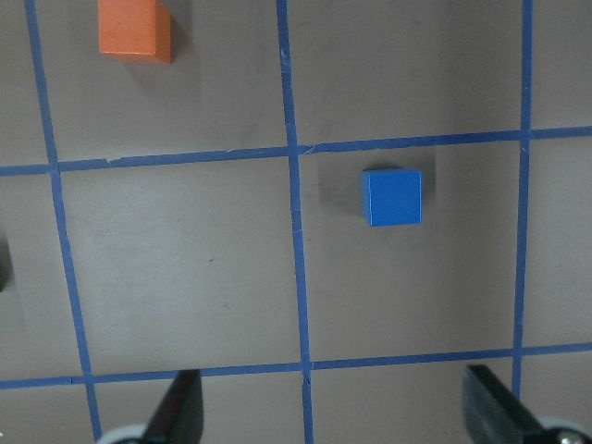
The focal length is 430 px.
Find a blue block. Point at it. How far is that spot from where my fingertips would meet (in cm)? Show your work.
Where the fingertips would meet: pixel (329, 376), depth ≈ 16.0 cm
Blue block: pixel (391, 191), depth ≈ 39.6 cm
Forward = object depth − fingertip depth = 39.6 − 16.0 = 23.6 cm
Right of the fingertips ≈ 7.4 cm
Down from the fingertips ≈ -8.5 cm
Straight-line distance = √(forward² + right² + down²) = √(23.6² + 7.4² + (-8.5)²) = 26.2 cm
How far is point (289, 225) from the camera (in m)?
0.451
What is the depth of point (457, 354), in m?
0.478
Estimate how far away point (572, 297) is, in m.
0.467
